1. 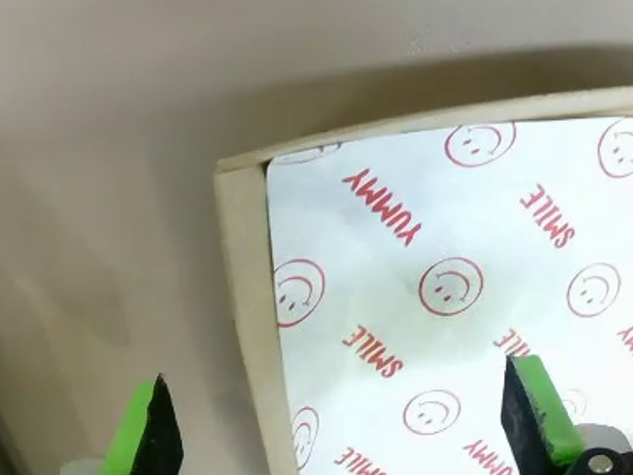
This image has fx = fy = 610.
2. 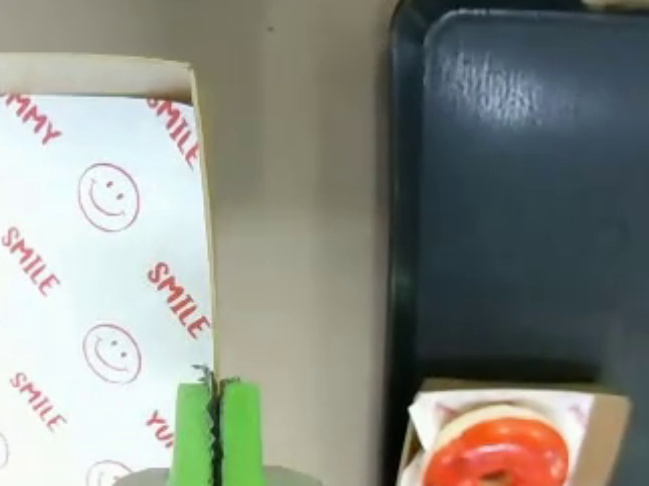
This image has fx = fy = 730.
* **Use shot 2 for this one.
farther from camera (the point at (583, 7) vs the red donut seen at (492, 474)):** the red donut seen at (492, 474)
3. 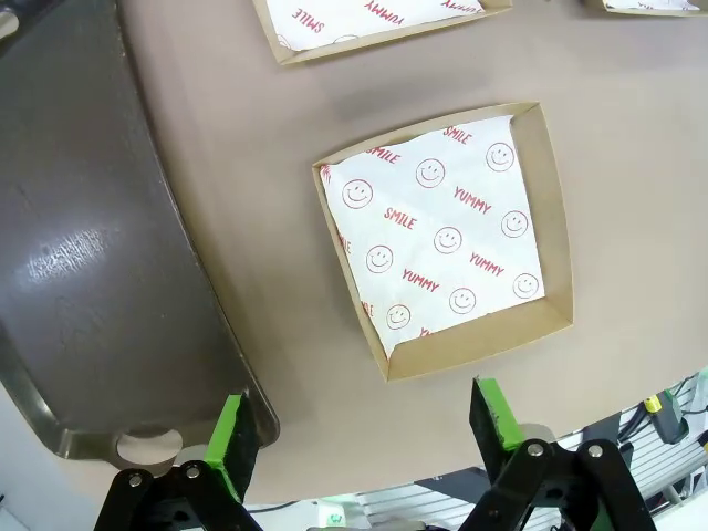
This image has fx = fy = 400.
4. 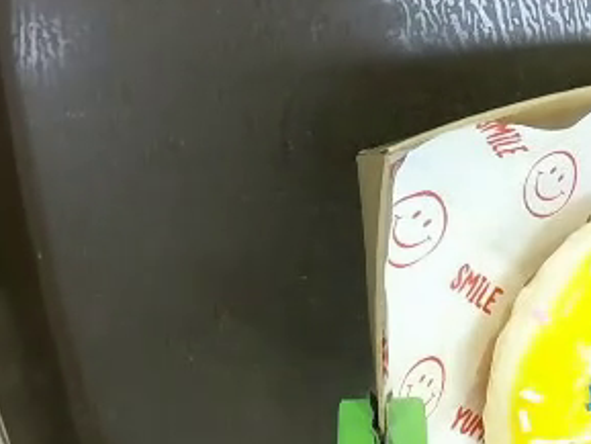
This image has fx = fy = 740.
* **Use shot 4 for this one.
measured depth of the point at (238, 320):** 25 cm
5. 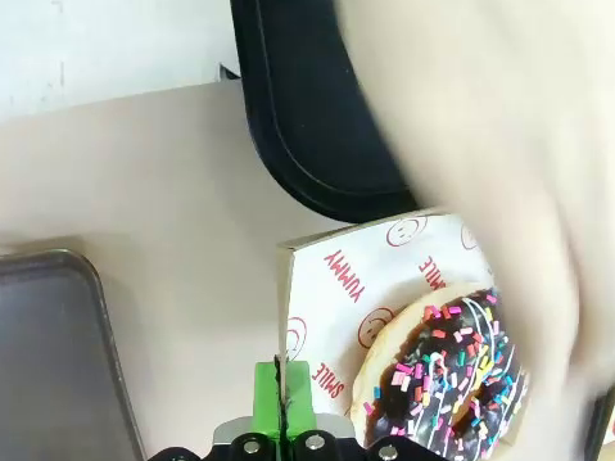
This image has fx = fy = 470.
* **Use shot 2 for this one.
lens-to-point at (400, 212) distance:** 38 cm
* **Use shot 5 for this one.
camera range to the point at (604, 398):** 43 cm
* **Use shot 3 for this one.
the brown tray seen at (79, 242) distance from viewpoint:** 24 cm
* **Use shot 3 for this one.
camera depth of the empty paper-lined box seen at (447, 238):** 24 cm
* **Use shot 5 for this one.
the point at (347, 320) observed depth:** 15 cm
